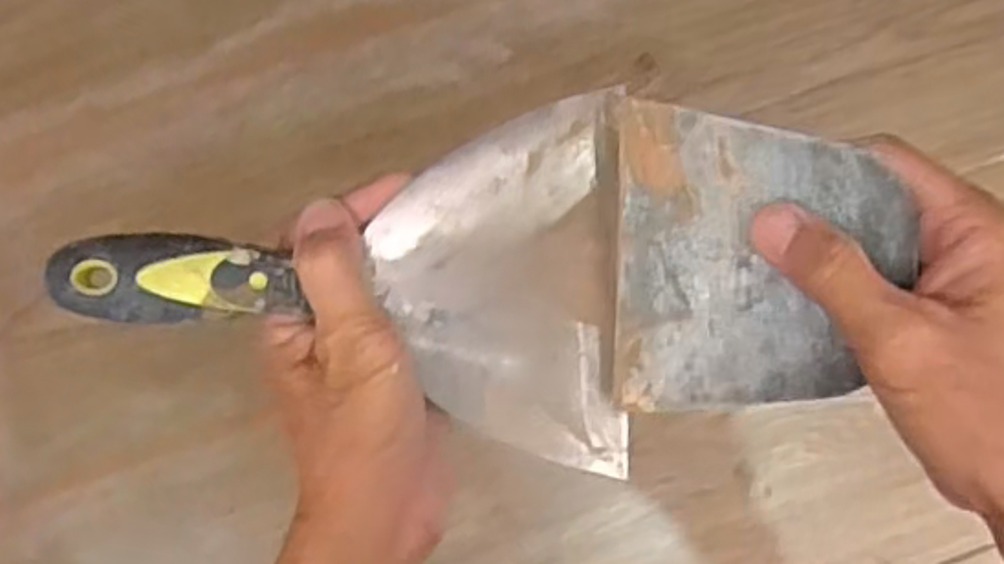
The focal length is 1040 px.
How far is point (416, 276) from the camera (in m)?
0.362
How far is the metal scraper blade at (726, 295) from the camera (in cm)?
35.0
